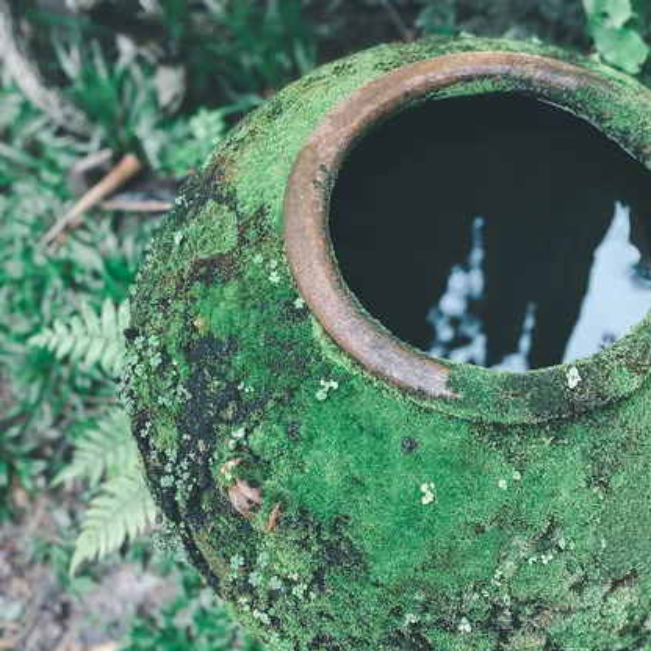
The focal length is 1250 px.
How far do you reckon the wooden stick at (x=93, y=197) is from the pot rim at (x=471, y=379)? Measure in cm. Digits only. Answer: 70.1
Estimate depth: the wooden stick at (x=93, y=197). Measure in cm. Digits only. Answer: 125.4
